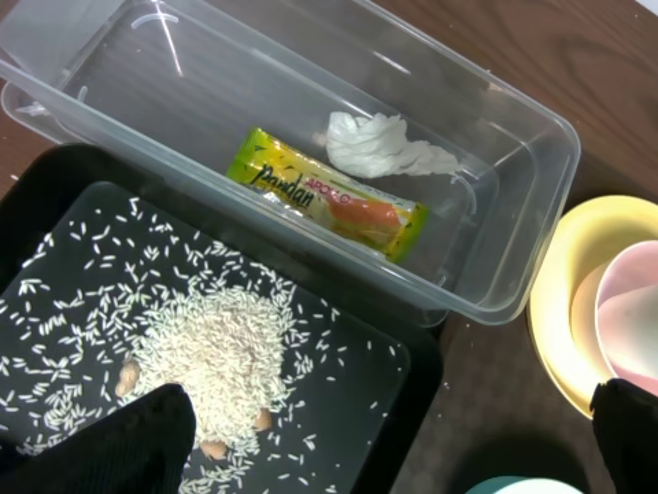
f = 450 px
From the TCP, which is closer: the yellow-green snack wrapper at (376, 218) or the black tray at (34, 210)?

yellow-green snack wrapper

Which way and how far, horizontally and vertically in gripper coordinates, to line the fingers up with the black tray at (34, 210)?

left 21.6 cm and down 2.5 cm

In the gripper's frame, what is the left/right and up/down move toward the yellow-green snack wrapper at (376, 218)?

left 1.0 cm and down 4.6 cm

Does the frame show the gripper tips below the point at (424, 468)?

no

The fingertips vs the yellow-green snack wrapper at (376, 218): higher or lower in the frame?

lower

